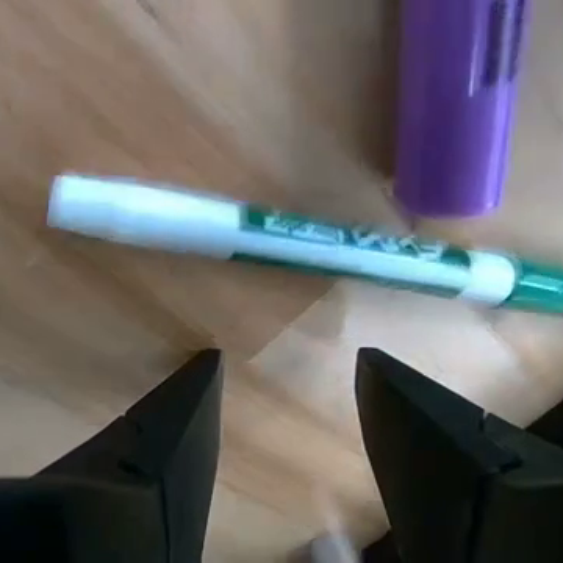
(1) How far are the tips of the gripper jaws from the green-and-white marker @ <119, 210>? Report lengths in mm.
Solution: The green-and-white marker @ <119, 210> is 51 mm away.
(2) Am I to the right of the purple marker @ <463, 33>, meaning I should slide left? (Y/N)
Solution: N
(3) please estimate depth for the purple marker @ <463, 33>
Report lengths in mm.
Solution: About 74 mm.
